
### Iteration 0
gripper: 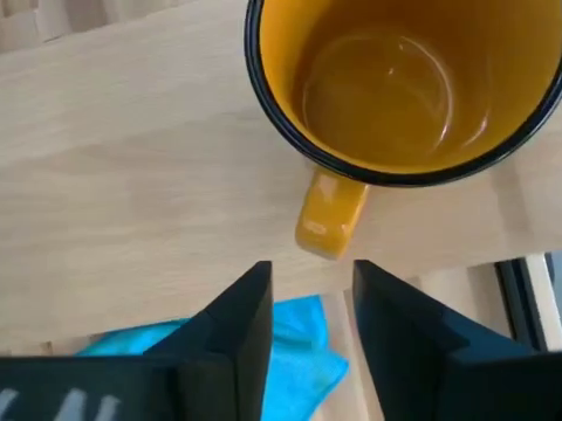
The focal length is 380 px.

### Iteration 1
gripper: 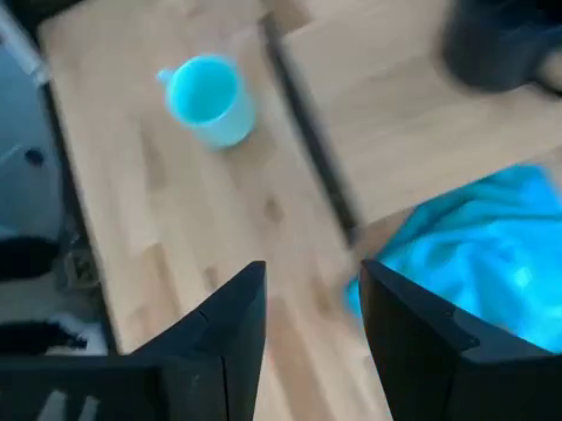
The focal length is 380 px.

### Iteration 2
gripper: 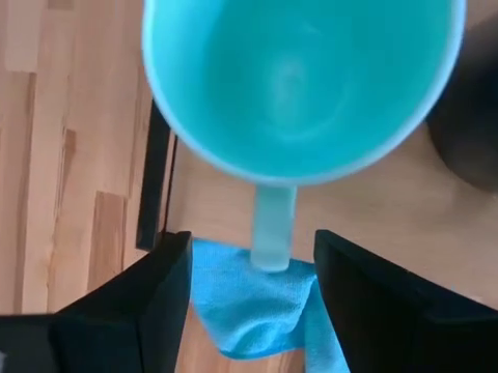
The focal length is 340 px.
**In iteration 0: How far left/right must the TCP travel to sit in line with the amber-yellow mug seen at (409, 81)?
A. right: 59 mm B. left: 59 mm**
A.

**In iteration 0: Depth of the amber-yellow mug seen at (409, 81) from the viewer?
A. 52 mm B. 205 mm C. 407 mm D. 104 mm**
B.

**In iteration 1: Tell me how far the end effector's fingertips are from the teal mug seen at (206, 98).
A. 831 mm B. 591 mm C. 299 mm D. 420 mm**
D.

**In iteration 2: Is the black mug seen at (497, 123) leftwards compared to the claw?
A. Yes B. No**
B.

